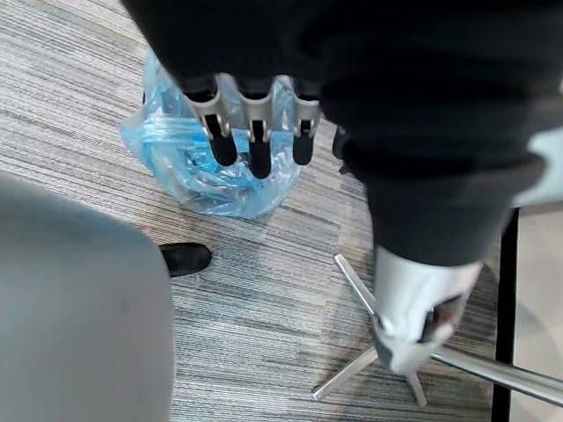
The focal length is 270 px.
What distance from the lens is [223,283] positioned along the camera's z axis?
56.1 centimetres

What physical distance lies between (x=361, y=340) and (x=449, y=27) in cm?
71.9

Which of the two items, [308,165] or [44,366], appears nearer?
[44,366]

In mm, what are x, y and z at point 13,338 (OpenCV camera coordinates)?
(-82, 36, 78)

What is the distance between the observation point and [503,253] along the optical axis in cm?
86.9

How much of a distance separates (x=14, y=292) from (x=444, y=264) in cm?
12.1

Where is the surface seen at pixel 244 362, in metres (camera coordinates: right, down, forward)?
(-0.094, 0.305, 0.554)

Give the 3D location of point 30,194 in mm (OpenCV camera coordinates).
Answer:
(-106, -9, 109)

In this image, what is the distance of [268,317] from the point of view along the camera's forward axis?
585mm

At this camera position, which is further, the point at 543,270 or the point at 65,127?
the point at 543,270

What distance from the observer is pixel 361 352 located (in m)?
0.649

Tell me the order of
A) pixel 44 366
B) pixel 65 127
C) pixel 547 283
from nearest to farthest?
1. pixel 44 366
2. pixel 65 127
3. pixel 547 283

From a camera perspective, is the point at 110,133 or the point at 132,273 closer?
the point at 132,273

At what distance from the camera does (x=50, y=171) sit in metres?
0.481

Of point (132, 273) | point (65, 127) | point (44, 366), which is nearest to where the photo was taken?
point (44, 366)

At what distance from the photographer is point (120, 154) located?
0.524 meters

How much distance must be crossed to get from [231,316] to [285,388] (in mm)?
200

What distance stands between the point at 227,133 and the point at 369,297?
58.7cm

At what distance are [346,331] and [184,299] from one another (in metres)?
0.384

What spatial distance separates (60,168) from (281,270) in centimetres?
46.9

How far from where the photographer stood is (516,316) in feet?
2.489

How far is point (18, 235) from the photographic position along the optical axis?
0.092 metres

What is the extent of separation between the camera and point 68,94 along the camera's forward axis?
50.8 cm
